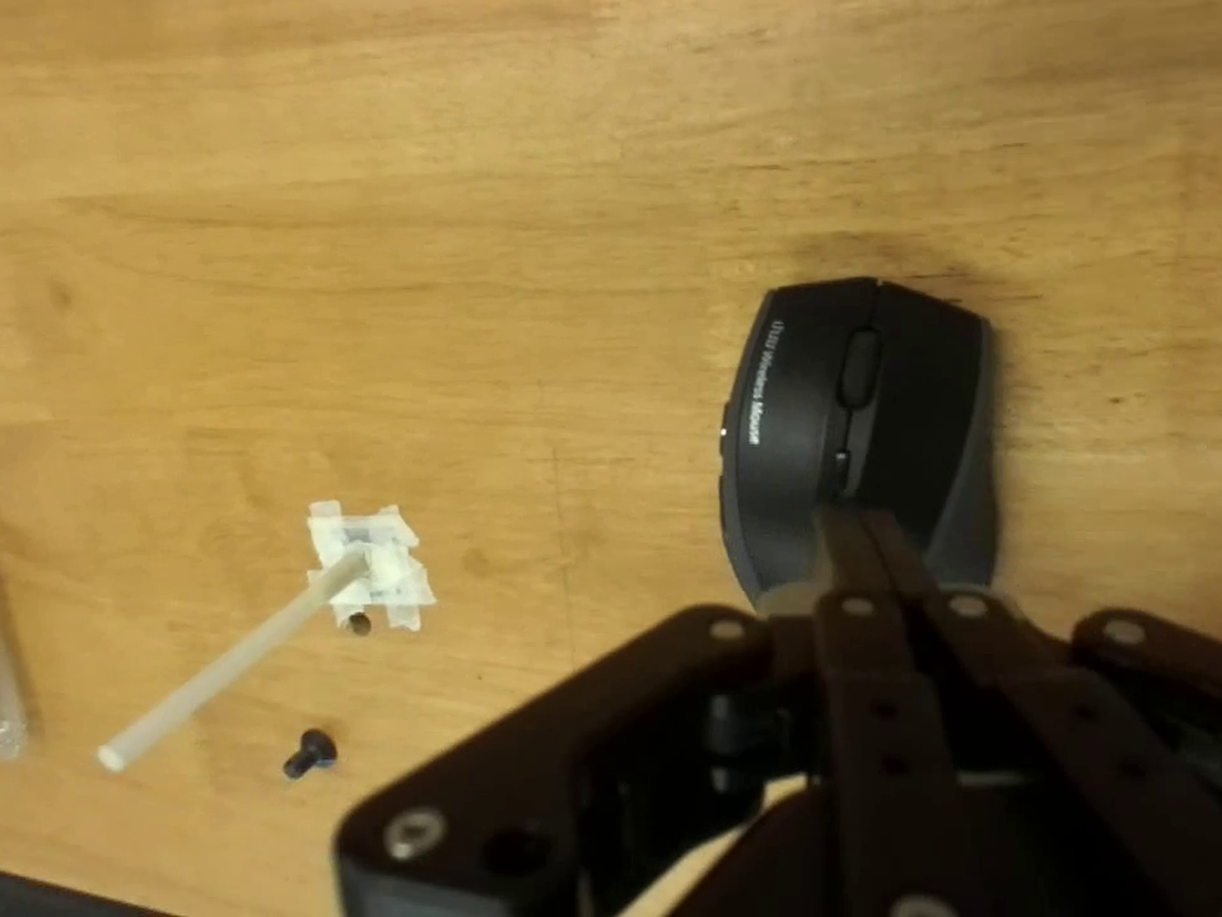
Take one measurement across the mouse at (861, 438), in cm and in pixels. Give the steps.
Actual span ≈ 6.5 cm
Edges: (721, 442), (992, 436)
Span in pixels = √((992 − 721)² + (442 − 436)²) = 271 px
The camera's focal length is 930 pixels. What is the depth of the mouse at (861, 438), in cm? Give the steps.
Distance from the camera = focal length × actual span ÷ span in pixels = 930 × 6.5 ÷ 271 = 22.3 cm
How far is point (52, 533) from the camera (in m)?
0.365
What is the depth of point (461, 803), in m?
0.089
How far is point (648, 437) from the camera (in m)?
0.269
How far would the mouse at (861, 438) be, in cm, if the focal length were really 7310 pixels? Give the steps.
Distance from the camera = focal length × actual span ÷ span in pixels = 7310 × 6.5 ÷ 271 = 175.3 cm
